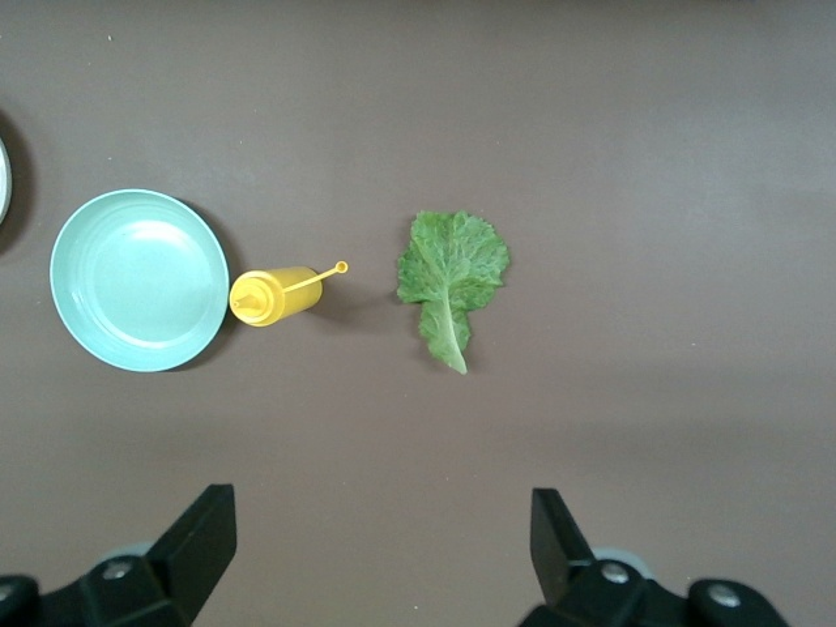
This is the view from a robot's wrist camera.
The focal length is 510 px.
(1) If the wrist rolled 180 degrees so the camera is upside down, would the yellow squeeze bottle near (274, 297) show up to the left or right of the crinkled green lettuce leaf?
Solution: right
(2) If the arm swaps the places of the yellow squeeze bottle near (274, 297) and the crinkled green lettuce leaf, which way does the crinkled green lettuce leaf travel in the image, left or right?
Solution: left
